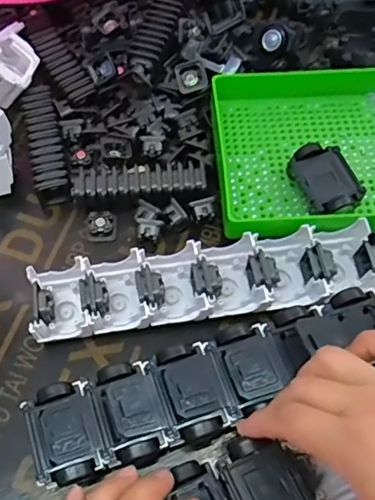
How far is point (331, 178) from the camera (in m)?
0.40
